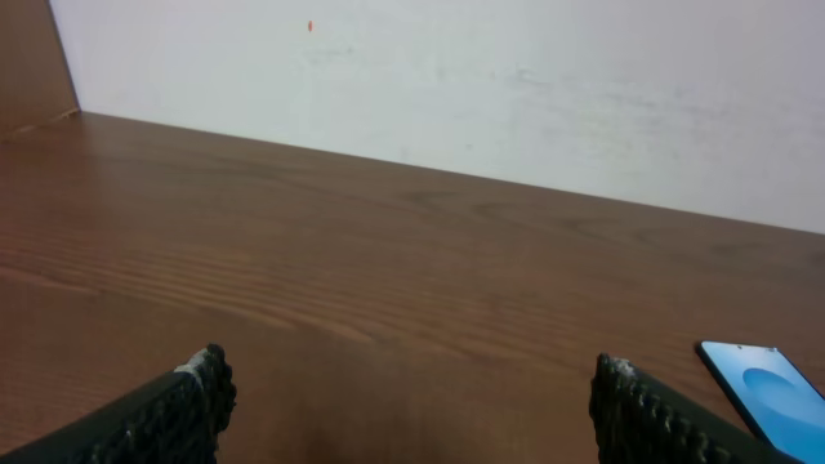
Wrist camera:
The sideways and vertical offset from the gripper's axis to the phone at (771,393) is 10.8 inches to the right and 7.1 inches down.
